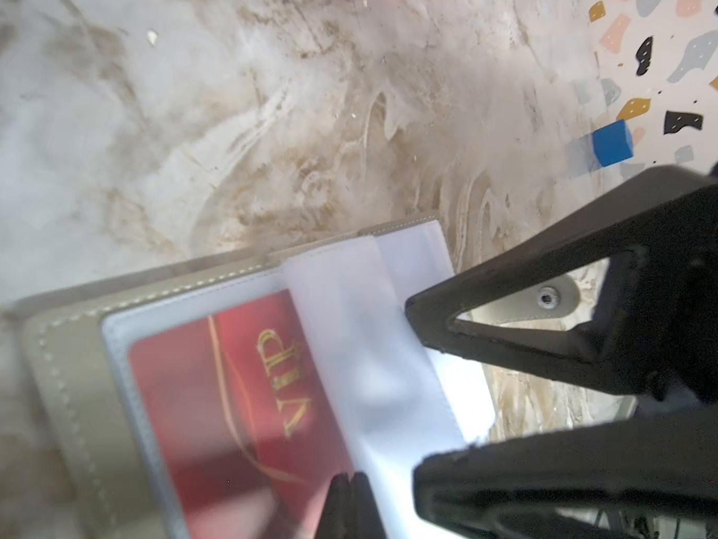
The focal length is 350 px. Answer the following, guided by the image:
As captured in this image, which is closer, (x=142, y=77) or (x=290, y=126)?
(x=142, y=77)

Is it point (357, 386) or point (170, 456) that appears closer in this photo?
point (170, 456)

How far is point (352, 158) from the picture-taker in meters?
0.148

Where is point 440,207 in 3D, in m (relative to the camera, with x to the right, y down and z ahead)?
(0.042, -0.029, 0.186)

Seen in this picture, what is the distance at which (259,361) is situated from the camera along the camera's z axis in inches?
3.84

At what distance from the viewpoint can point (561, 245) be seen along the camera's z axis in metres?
0.095

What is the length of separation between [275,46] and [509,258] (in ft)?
0.353

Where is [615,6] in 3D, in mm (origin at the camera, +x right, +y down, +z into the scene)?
(366, -349, 546)

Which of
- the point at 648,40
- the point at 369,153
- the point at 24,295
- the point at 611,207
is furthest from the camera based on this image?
the point at 648,40

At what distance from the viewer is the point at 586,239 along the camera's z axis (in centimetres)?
9.3

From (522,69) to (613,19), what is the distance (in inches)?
15.24

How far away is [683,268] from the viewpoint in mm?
96

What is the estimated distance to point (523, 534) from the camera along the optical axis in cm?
6.4

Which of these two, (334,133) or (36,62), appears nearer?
(36,62)

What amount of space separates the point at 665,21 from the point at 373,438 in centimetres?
68.3

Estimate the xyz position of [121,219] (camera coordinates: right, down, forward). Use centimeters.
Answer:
(-6.0, -1.1, 8.8)

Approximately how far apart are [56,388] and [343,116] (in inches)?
5.00

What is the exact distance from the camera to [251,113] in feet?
0.392

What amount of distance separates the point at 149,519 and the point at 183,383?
30 mm

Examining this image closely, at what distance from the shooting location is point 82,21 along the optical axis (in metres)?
0.091

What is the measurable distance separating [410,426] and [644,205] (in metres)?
0.086

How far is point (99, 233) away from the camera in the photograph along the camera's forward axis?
8.4cm

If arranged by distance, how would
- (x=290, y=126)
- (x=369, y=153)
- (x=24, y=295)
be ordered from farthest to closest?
1. (x=369, y=153)
2. (x=290, y=126)
3. (x=24, y=295)
